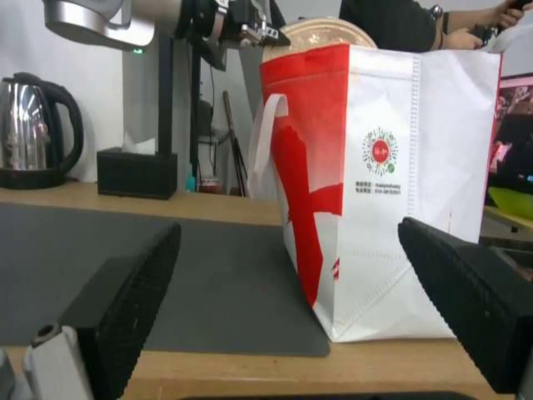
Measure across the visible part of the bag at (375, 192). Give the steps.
Actual size ≈ 30.4 cm
Endpoints: (249, 177), (482, 205)
Apparent size = sqrt((482 - 249)^2 + (205 - 177)^2) = 235 px
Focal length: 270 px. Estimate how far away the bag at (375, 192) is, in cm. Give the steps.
Depth = focal length * actual size / apparent size = 270 * 30.4 / 235 = 34.9 cm
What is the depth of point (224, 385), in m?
0.285
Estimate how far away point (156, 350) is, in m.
0.308
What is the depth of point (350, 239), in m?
0.335
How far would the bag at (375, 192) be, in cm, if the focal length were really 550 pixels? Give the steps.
Depth = focal length * actual size / apparent size = 550 * 30.4 / 235 = 71.1 cm
